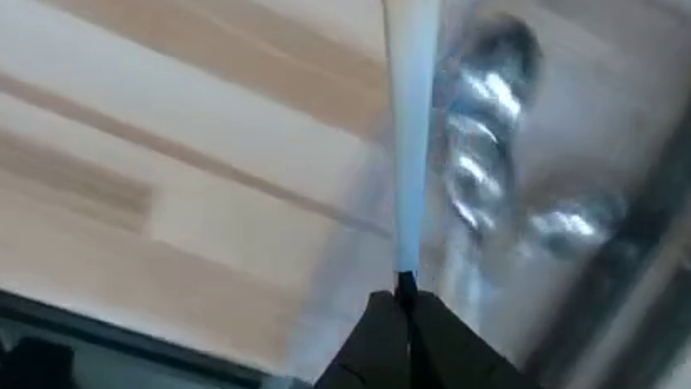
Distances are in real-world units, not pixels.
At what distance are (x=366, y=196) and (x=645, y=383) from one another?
21.3 centimetres

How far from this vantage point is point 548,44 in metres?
0.27

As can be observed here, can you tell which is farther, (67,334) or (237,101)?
(67,334)

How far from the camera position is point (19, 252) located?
26.6 centimetres

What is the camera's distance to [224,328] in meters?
0.29

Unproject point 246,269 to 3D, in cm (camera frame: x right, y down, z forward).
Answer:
(-5.2, 4.0, 28.4)

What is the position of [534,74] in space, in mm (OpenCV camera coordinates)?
(94, -59, 271)

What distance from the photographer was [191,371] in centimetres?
29.7

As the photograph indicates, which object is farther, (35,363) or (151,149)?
(35,363)

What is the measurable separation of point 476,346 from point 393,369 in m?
0.01

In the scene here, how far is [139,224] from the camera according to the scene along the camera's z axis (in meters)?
0.27

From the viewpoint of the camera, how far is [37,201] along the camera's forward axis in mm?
260

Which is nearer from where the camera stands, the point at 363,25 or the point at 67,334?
the point at 363,25

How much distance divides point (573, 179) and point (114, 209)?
23.7cm

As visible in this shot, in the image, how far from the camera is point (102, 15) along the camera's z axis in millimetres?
240

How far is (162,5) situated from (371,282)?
16.9 cm

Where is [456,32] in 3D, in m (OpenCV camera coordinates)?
(0.053, -0.076, 0.260)

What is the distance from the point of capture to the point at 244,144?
0.26 meters

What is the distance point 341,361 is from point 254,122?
20.1 cm

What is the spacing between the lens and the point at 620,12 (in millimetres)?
267

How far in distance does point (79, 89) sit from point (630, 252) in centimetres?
29.4
